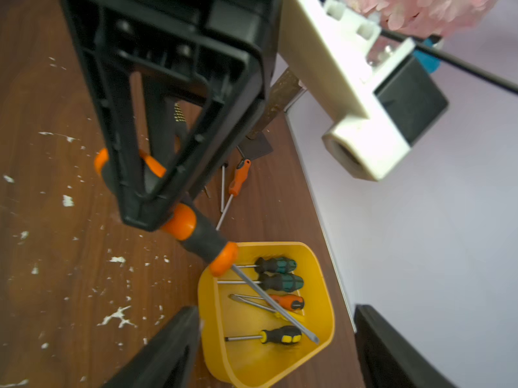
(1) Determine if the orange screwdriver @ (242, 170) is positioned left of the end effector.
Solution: Yes.
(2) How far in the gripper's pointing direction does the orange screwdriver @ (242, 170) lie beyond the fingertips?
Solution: 0.405 metres.
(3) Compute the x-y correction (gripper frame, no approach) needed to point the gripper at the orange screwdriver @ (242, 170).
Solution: Left by 0.069 metres, down by 0.086 metres.
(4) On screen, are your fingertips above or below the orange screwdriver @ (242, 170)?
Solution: Below.
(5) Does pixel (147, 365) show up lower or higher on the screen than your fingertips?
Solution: Lower.
